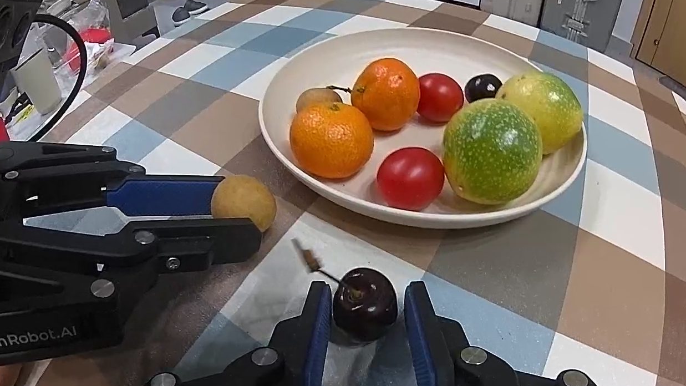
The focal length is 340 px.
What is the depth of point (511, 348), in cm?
13.3
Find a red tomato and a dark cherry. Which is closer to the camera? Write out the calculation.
Red tomato: pixel (410, 174), depth ~ 15.8 cm
Dark cherry: pixel (364, 305), depth ~ 12.3 cm
Compare the depths: 12.3 < 15.8
Closer to the camera: dark cherry
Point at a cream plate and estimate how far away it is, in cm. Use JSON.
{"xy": [336, 60], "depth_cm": 25.9}
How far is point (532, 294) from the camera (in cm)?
14.9
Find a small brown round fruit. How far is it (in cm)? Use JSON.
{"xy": [240, 197], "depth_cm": 14.1}
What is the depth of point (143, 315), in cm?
14.1
